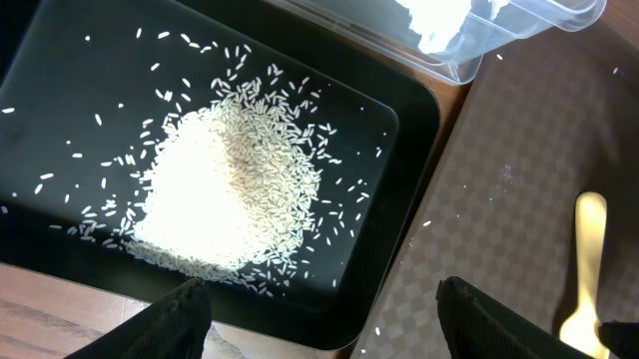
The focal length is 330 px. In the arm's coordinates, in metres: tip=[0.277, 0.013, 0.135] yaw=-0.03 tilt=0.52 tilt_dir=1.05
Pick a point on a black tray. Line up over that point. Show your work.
Black tray: at (65, 78)
Spot straight below the gripper: (268, 226)
Error right in the image: about -0.126 m
Error up in the image: about 0.094 m
Image right, in the arm's axes = (cos(yaw), sin(yaw)) = (cos(-0.03), sin(-0.03)) = (1.000, -0.030)
Image up, in the arm's axes = (-sin(yaw), cos(yaw)) = (0.030, 1.000)
Move = error right * image right + error up * image up = -0.126 * (1.000, -0.030) + 0.094 * (0.030, 1.000) = (-0.123, 0.098) m
New position = tip + move = (0.277, 0.013) + (-0.123, 0.098) = (0.154, 0.111) m
Distance to move = sqrt((-0.123)^2 + 0.098^2) = 0.157 m
Already lined up (within 0.02 m)? 0.157 >= 0.02, so no
